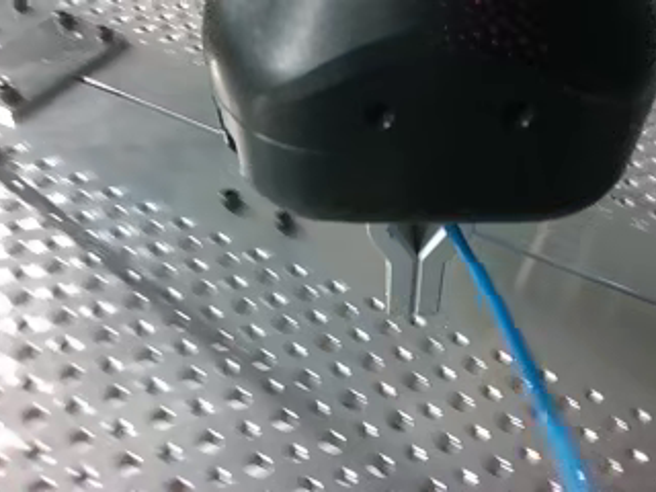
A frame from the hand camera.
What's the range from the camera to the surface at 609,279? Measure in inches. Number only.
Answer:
12
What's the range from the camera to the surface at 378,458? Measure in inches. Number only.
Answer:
9
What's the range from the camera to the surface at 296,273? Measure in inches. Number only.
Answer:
12
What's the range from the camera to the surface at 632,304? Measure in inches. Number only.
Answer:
12
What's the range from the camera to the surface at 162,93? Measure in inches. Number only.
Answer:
15
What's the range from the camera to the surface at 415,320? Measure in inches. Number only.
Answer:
11
